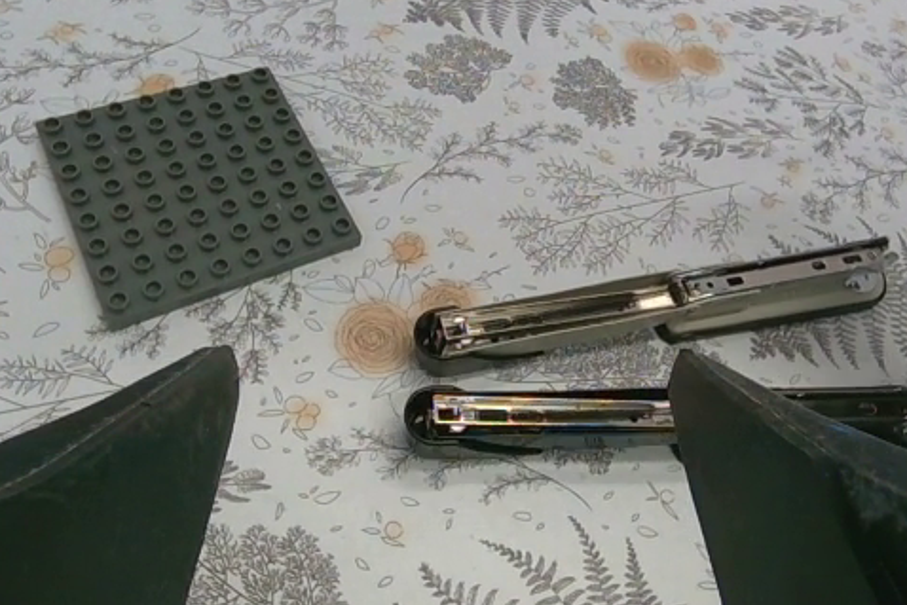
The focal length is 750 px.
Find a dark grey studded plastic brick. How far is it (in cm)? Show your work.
Location: (196, 190)
Edge pixels: (73, 227), (310, 145)
Span in pixels = sqrt((310 - 73)^2 + (227 - 145)^2) = 251 px
Actual span: about 12.4 cm
Distance = focal length * actual span / span in pixels = 750 * 12.4 / 251 = 37.1 cm
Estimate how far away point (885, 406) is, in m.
0.38
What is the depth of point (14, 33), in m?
0.42
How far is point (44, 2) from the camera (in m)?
0.43
